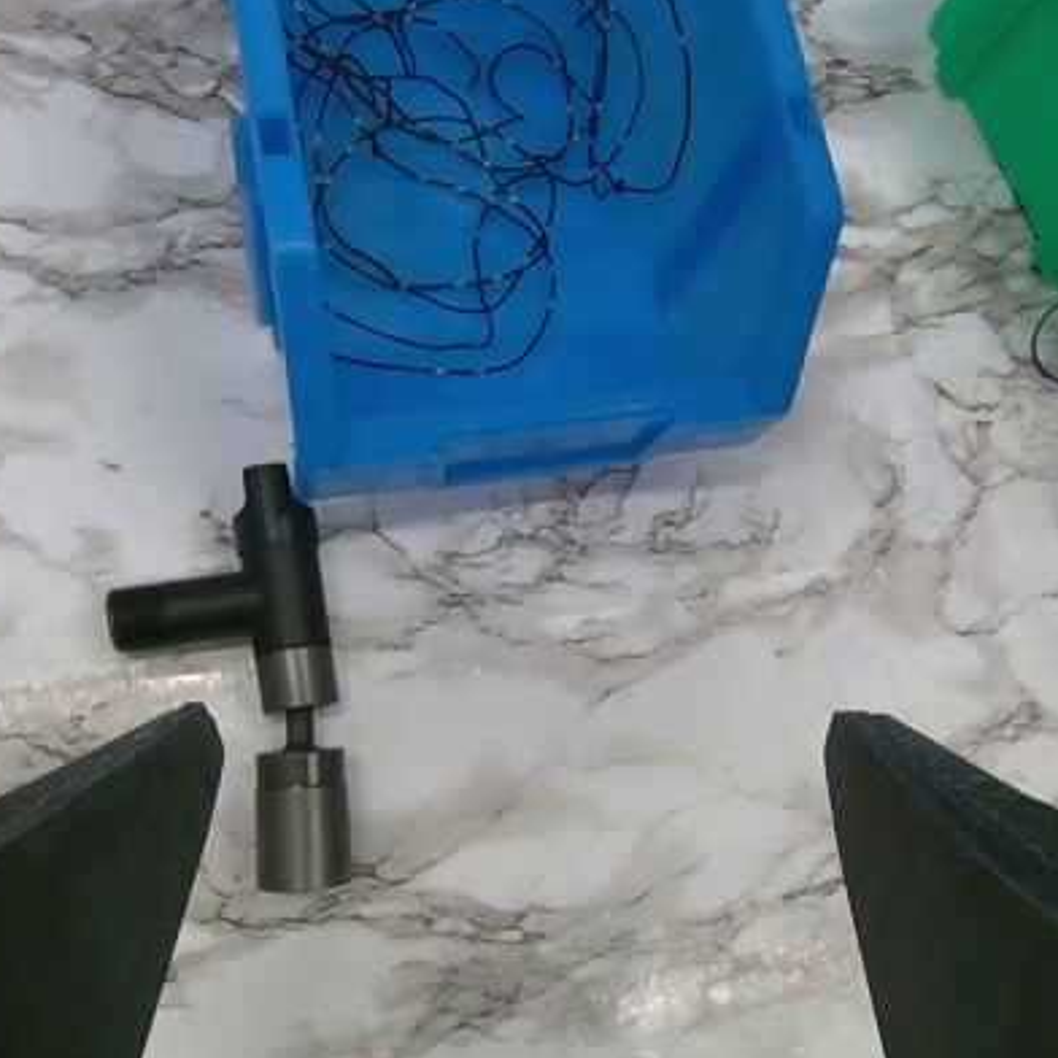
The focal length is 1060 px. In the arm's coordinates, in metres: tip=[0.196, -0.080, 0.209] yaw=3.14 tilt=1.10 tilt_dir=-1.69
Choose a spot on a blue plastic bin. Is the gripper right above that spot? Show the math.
Blue plastic bin: pixel (678, 295)
Going straight down, the gripper lands at: (413, 794)
Offset right in the image: about 0.086 m
Offset up in the image: about 0.171 m
Image right, in the arm's axes = (cos(yaw), sin(yaw)) = (cos(3.14), sin(3.14)) = (-1.000, 0.002)
Image up, in the arm's axes = (-sin(yaw), cos(yaw)) = (-0.002, -1.000)
Move = offset right * image right + offset up * image up = 0.086 * (-1.000, 0.002) + 0.171 * (-0.002, -1.000) = (-0.086, -0.171) m
New position = tip + move = (0.196, -0.080) + (-0.086, -0.171) = (0.110, -0.251) m
Distance to move = sqrt((-0.086)^2 + (-0.171)^2) = 0.191 m
Lined up (within 0.02 m)? 0.191 >= 0.02, so no
